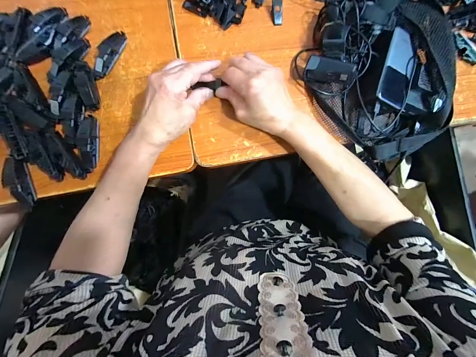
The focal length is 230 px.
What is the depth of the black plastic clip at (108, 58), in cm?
34.2
